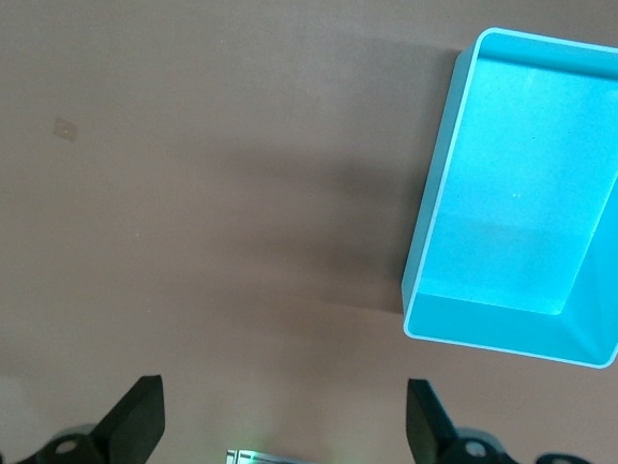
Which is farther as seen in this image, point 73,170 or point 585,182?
point 73,170

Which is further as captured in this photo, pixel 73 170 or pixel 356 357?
pixel 356 357

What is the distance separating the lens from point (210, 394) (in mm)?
636

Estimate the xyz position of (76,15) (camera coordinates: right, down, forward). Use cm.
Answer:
(-26.5, -24.7, 47.7)

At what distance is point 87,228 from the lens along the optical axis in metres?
0.562

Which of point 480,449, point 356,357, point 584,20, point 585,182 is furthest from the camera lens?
point 356,357

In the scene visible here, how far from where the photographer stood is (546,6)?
17.10 inches

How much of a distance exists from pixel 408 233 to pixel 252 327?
25.6cm

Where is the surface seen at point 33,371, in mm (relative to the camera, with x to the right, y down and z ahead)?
(-432, 219, 649)

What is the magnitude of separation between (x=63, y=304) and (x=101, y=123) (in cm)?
27.5

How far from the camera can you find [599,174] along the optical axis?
1.592 ft

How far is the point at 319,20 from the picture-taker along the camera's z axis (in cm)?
45.8

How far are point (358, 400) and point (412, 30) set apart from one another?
503mm

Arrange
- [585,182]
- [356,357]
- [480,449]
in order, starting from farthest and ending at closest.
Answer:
[356,357]
[585,182]
[480,449]

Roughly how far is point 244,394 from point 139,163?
370 millimetres

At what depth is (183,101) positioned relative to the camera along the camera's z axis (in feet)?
1.634

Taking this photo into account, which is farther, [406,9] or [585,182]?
[585,182]

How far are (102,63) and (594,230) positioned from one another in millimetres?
633

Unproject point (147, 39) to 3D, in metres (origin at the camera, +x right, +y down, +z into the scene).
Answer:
(-0.186, -0.221, 0.479)

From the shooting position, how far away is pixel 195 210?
541mm

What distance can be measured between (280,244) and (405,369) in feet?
0.846

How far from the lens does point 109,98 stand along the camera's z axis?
50.4cm

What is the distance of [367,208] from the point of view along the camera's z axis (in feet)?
1.710
